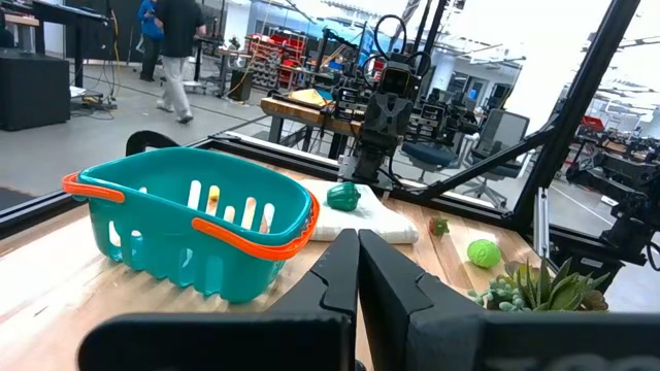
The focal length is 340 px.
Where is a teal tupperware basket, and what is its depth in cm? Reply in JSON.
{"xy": [193, 247], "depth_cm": 30.2}
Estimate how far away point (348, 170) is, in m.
0.795
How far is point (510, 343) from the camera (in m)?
0.036
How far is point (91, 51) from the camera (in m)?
3.893
